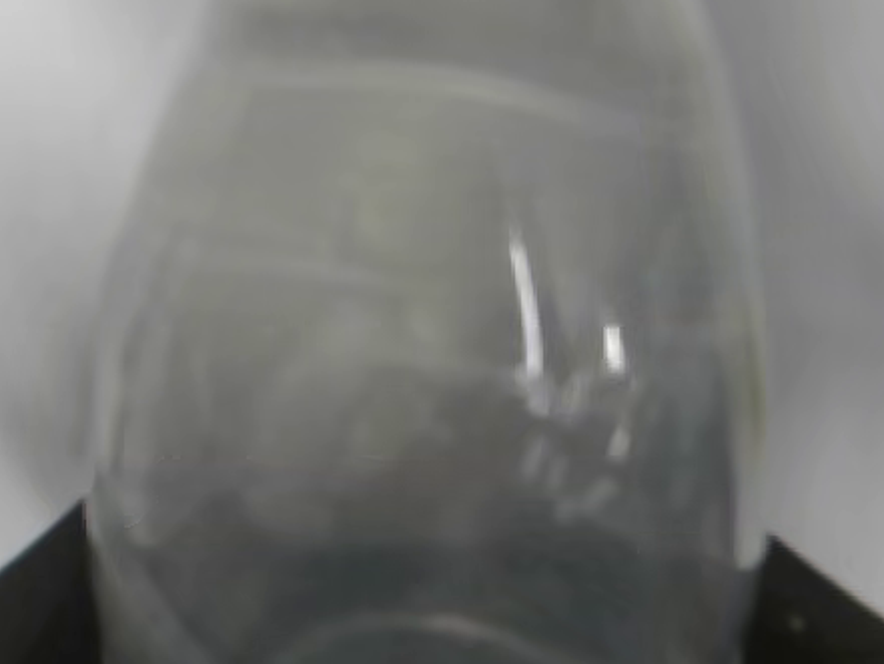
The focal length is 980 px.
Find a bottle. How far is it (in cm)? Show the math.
Position in the image: (435, 303)
Edges: (109, 294), (754, 294)
Apparent span = 754 - 109 = 645 px
Actual span ≈ 7.5 cm
Distance from the camera = focal length · actual span / apparent span = 980 · 7.5 / 645 = 11.4 cm
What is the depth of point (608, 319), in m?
0.119
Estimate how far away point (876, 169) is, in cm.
10.9
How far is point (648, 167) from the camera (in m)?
0.109
